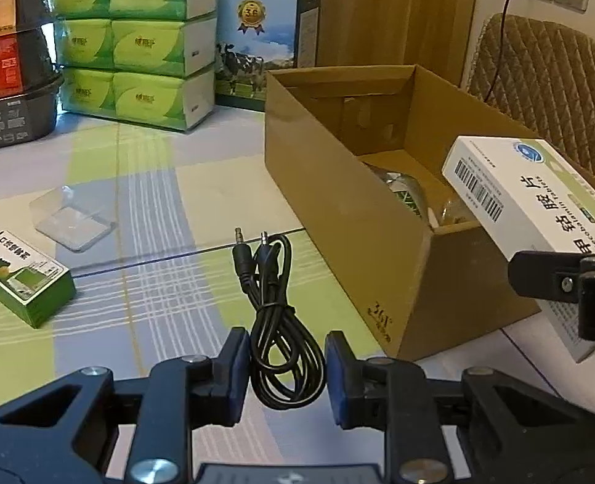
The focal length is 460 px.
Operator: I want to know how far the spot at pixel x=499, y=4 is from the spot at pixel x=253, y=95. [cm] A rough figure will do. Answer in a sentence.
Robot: The 3D distance between the spot at pixel x=499, y=4 and the spot at pixel x=253, y=95 comes to 64 centimetres.
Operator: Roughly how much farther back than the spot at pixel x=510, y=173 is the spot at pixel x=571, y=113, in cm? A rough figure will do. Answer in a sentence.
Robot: The additional distance from the camera to the spot at pixel x=571, y=113, beyond the spot at pixel x=510, y=173, is 53 centimetres.
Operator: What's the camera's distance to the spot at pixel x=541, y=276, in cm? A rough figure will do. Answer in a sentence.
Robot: The depth of the spot at pixel x=541, y=276 is 16 centimetres.
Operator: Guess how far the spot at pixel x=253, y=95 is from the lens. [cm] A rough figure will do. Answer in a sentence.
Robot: The camera's distance to the spot at pixel x=253, y=95 comes out to 71 centimetres.
